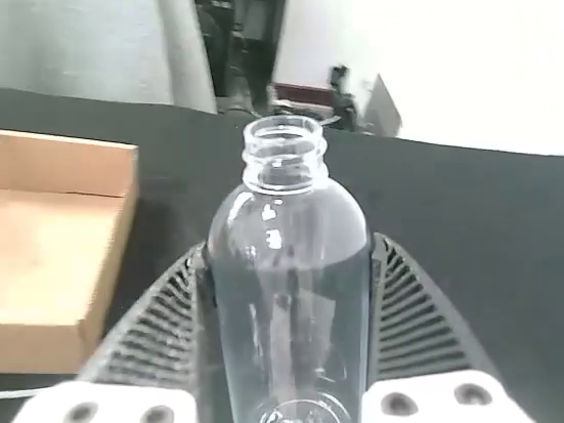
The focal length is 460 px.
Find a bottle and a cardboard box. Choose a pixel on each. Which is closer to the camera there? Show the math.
Bottle: at (289, 254), depth ≈ 11.1 cm
Cardboard box: at (63, 192), depth ≈ 36.2 cm
Comparison: 11.1 < 36.2
Answer: bottle
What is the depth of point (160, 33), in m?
0.613
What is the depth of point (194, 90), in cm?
70.9
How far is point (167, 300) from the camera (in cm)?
10.3
